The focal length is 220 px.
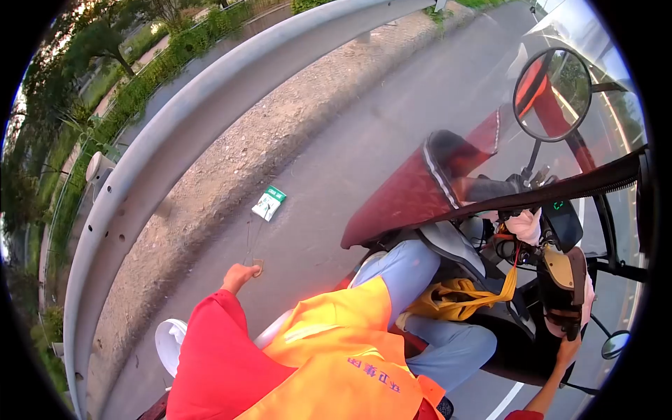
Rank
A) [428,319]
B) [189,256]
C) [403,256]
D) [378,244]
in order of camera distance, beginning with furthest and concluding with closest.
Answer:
[189,256]
[378,244]
[428,319]
[403,256]

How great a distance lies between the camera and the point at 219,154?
123.0 cm

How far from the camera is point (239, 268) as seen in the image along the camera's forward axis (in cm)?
55.9

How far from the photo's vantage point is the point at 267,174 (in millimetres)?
1311

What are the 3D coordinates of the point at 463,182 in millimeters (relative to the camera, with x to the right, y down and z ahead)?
(190, -32, 252)

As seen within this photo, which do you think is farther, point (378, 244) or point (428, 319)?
point (378, 244)

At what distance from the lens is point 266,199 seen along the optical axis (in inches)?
49.00

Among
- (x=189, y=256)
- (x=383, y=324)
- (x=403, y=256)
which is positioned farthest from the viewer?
(x=189, y=256)

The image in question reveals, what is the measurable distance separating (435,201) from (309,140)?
3.916 ft

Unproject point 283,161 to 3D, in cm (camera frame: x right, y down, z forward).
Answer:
(-27.2, -27.5, 131.8)

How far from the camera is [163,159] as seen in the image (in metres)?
0.600

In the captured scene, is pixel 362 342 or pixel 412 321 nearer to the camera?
pixel 362 342

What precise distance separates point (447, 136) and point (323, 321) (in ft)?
1.422

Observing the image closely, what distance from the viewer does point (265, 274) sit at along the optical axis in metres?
1.197

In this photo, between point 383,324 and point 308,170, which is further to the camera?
point 308,170

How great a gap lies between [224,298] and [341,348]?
27.1 centimetres

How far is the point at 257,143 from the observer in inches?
48.15

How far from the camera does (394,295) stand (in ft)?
1.447

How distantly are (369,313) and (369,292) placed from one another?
1.88 inches

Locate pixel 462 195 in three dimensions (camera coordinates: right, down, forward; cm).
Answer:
(18.6, -1.3, 25.2)

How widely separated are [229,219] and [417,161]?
1.204 metres

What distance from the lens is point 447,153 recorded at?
263 millimetres

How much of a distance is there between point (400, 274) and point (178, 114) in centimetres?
82.1
